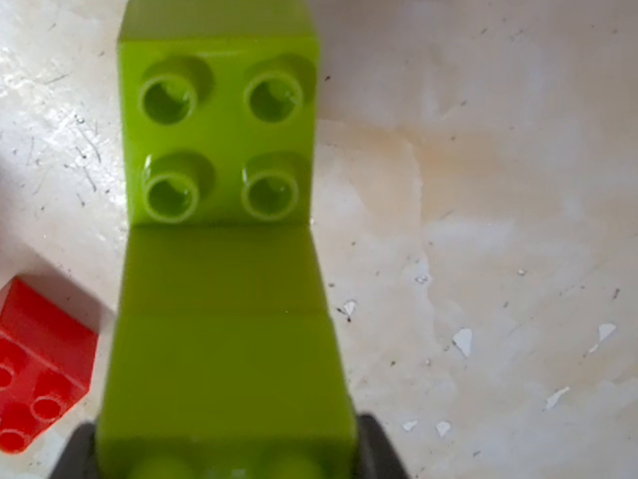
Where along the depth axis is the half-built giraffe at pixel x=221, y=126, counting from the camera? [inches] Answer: Roughly 4.1 in.
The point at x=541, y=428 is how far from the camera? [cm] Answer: Around 25.2 cm.
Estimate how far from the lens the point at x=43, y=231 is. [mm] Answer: Approximately 179 mm.
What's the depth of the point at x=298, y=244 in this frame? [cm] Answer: Estimated at 11.1 cm.
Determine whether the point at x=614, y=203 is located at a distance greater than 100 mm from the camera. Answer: yes
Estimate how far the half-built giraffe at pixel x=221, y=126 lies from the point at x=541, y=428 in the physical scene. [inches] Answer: Just about 7.3 in.
